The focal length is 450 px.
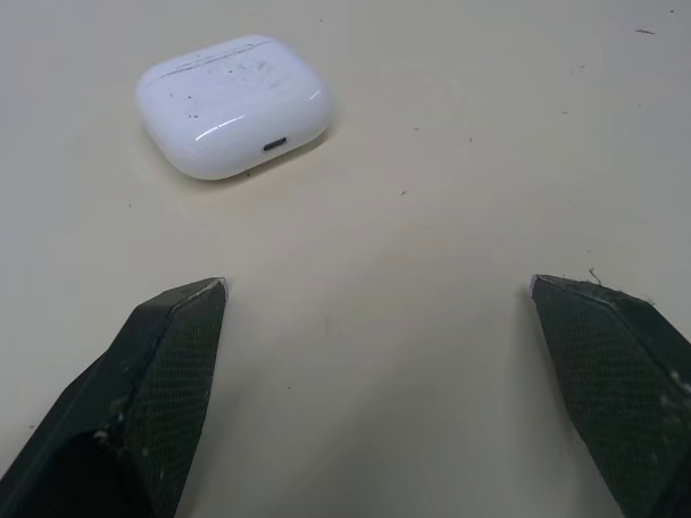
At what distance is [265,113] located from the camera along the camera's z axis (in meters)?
0.118

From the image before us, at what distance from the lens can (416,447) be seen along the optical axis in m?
0.089

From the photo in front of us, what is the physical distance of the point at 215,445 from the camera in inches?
3.44

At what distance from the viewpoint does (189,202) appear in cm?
12.2

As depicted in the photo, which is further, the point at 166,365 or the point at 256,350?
the point at 256,350

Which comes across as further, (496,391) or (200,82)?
(200,82)

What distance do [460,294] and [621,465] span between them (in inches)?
1.90

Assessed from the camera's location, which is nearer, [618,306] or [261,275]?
[618,306]

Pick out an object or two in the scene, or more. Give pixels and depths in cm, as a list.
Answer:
- case (234,103): 11.8 cm

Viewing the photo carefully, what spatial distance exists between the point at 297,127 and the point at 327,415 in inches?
2.99

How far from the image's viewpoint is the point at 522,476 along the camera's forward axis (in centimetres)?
8.6

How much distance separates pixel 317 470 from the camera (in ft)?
0.281

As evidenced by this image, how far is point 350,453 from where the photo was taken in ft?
0.288

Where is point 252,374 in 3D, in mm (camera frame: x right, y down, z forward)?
(-20, 25, 96)

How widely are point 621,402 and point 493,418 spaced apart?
29 mm

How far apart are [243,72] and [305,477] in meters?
0.106

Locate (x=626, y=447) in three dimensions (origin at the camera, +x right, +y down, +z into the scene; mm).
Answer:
(43, 28, 67)

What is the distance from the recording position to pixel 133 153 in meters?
0.129
